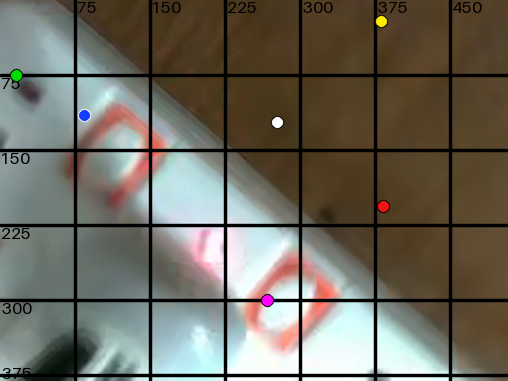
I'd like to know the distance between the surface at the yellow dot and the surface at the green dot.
The distance is about 8.8 cm.

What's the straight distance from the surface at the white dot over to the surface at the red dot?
The distance is about 3.6 cm.

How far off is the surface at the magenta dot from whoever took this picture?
The depth is 17.9 cm.

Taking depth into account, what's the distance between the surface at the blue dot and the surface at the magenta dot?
It's about 6.1 cm.

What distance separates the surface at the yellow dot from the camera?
The camera is 17.9 cm from the surface at the yellow dot.

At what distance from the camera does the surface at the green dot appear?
Close to 18.2 cm.

